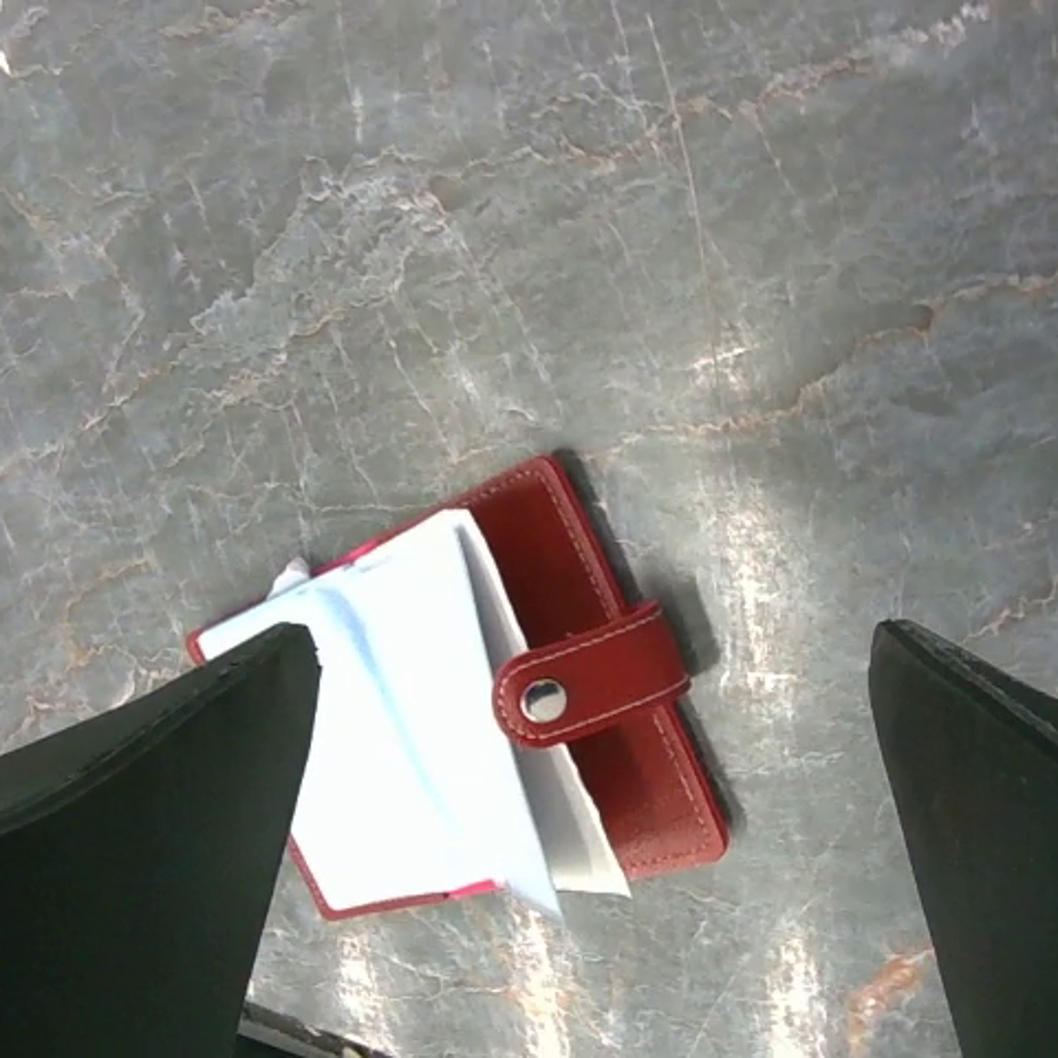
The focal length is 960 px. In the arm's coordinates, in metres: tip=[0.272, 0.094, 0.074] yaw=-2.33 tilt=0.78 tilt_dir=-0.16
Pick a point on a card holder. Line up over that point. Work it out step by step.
Card holder: at (589, 693)
Going straight down, the gripper lands at: (750, 537)
Error right in the picture ≈ -0.024 m
Error up in the picture ≈ -0.030 m
Picture right, in the arm's axes = (cos(yaw), sin(yaw)) = (cos(-2.33), sin(-2.33)) = (-0.688, -0.725)
Picture up, in the arm's axes = (-sin(yaw), cos(yaw)) = (0.725, -0.688)
Move = error right * picture right + error up * picture up = -0.024 * (-0.688, -0.725) + (-0.030) * (0.725, -0.688) = (-0.005, 0.038) m
Target = tip + move = (0.272, 0.094) + (-0.005, 0.038) = (0.267, 0.132) m
Length of the move = sqrt((-0.005)^2 + 0.038^2) = 0.038 m
Lined up before the move (within 0.02 m)? 0.038 >= 0.02, so no
